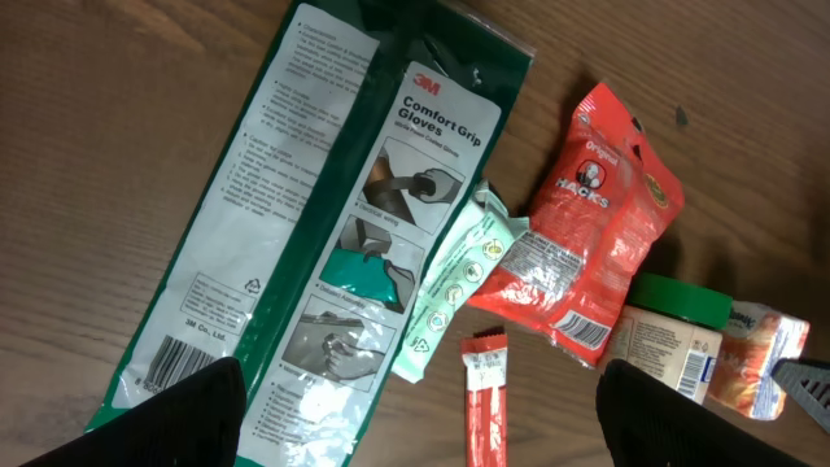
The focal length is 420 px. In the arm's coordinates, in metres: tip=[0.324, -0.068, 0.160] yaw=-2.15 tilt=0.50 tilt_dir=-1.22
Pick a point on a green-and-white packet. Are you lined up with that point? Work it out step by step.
Green-and-white packet: pixel (483, 234)
Spot straight below the gripper: (335, 281)
Gap right in the image ≈ 0.089 m
Gap up in the image ≈ 0.023 m
Image right, in the arm's axes = (cos(yaw), sin(yaw)) = (cos(-2.15), sin(-2.15)) = (-0.547, -0.837)
Image up, in the arm's axes = (-sin(yaw), cos(yaw)) = (0.837, -0.547)
Move = gap right × image right + gap up × image up = 0.089 × (-0.547, -0.837) + 0.023 × (0.837, -0.547) = (-0.029, -0.087) m
New position = tip + move = (0.324, -0.068) + (-0.029, -0.087) = (0.295, -0.155) m
Length of the move = √((-0.029)² + (-0.087)²) = 0.092 m
Lined up (within 0.02 m)? 0.092 ≥ 0.02, so no
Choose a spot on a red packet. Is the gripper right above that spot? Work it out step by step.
Red packet: pixel (483, 349)
Spot straight below the gripper: (335, 281)
Gap right in the image ≈ 0.101 m
Gap up in the image ≈ -0.056 m
Image right, in the arm's axes = (cos(yaw), sin(yaw)) = (cos(-2.15), sin(-2.15)) = (-0.547, -0.837)
Image up, in the arm's axes = (-sin(yaw), cos(yaw)) = (0.837, -0.547)
Move = gap right × image right + gap up × image up = 0.101 × (-0.547, -0.837) + (-0.056) × (0.837, -0.547) = (-0.102, -0.054) m
New position = tip + move = (0.324, -0.068) + (-0.102, -0.054) = (0.222, -0.122) m
Length of the move = √((-0.102)² + (-0.054)²) = 0.115 m
Lined up (within 0.02 m)? 0.115 ≥ 0.02, so no
